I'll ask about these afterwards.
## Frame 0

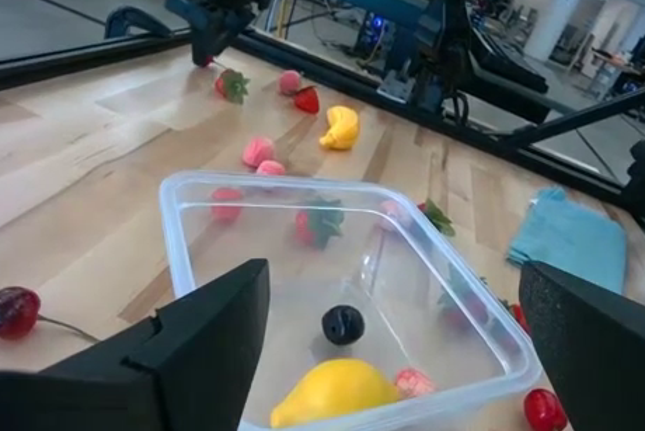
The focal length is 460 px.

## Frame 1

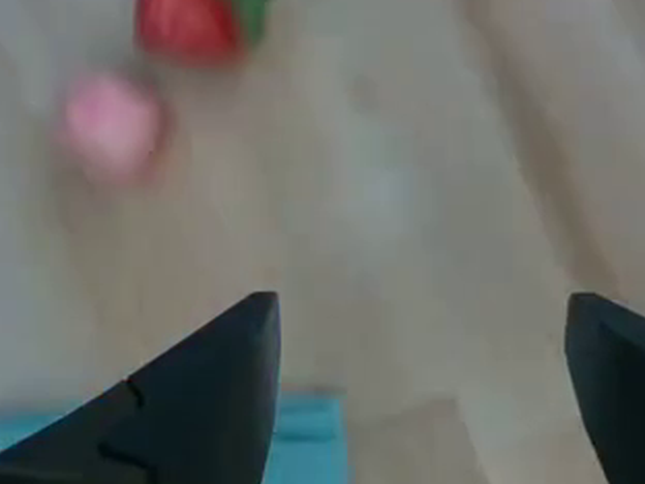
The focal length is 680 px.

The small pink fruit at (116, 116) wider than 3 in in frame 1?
No
